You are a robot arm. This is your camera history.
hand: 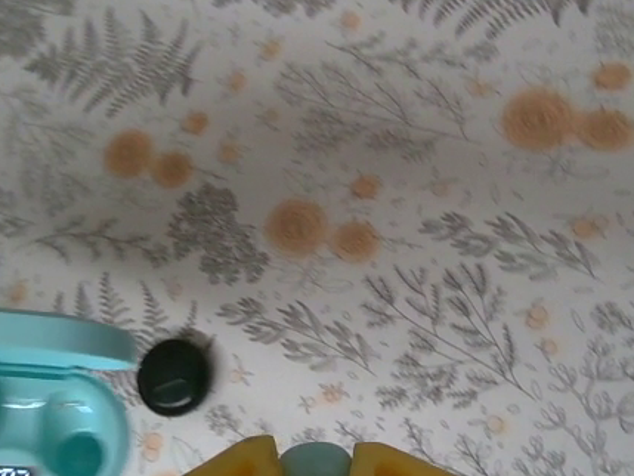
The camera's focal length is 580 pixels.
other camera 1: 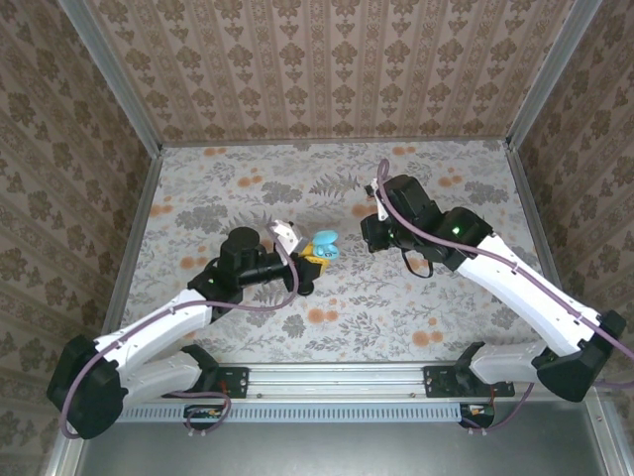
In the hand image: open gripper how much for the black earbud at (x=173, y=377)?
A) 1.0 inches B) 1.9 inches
B
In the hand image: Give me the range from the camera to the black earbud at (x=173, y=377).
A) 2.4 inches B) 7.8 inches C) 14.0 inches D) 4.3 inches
C
